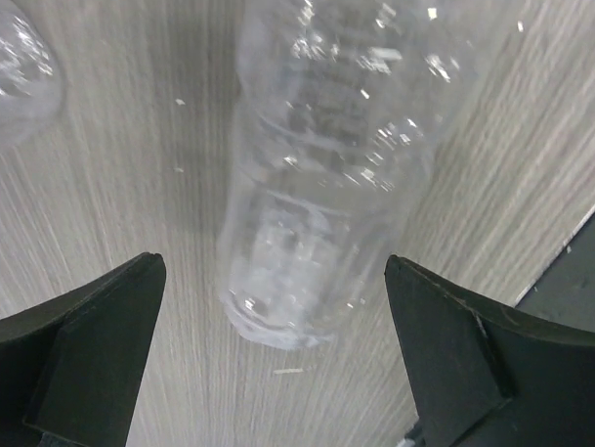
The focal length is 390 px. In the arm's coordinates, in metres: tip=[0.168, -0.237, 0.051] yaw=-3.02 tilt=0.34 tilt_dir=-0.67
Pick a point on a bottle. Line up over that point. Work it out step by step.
Bottle: at (359, 67)
Where the gripper would land: (291, 217)
Gap right in the image ~ 0.021 m
Gap up in the image ~ 0.065 m
Image right, in the arm's axes = (cos(yaw), sin(yaw)) = (cos(-3.02), sin(-3.02)) = (-0.993, -0.121)
Image up, in the arm's axes = (-sin(yaw), cos(yaw)) = (0.121, -0.993)
Move = gap right * image right + gap up * image up = 0.021 * (-0.993, -0.121) + 0.065 * (0.121, -0.993) = (-0.013, -0.067) m
New position = tip + move = (0.168, -0.237) + (-0.013, -0.067) = (0.155, -0.304) m
Length of the move = sqrt((-0.013)**2 + (-0.067)**2) = 0.068 m
Already lined up (within 0.02 m)? 0.068 >= 0.02, so no
